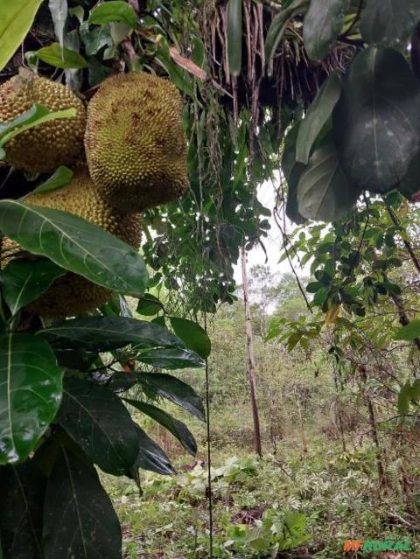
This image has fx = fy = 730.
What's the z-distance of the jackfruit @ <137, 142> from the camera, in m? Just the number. 1.82
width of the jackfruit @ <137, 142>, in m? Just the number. 0.25
